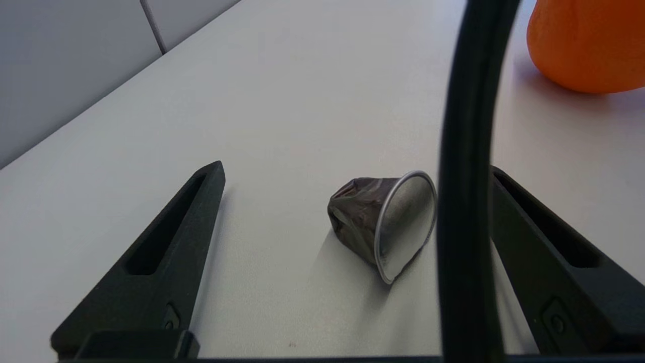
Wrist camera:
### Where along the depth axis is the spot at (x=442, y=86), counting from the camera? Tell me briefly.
18.3 centimeters from the camera.

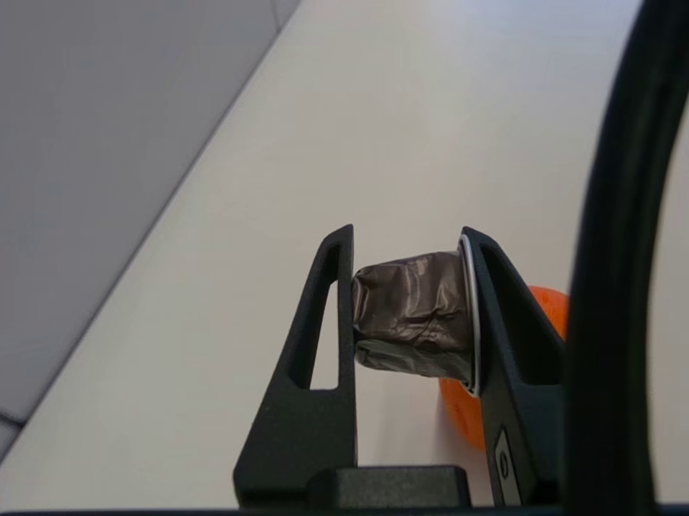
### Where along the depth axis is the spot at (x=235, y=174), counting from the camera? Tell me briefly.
35.8 centimeters from the camera.

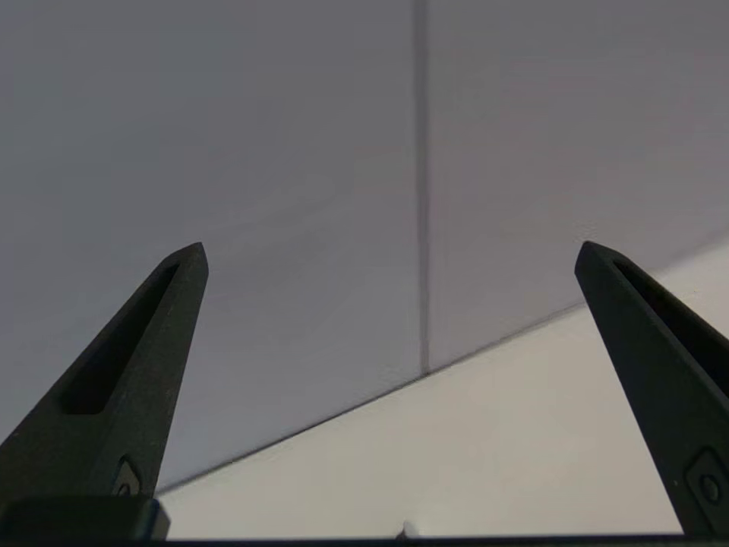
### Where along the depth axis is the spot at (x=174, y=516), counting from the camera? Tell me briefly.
40.7 centimeters from the camera.

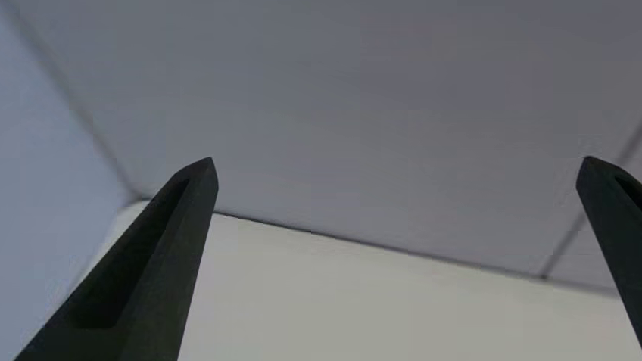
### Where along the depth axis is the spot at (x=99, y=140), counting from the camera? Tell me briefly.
44.5 centimeters from the camera.

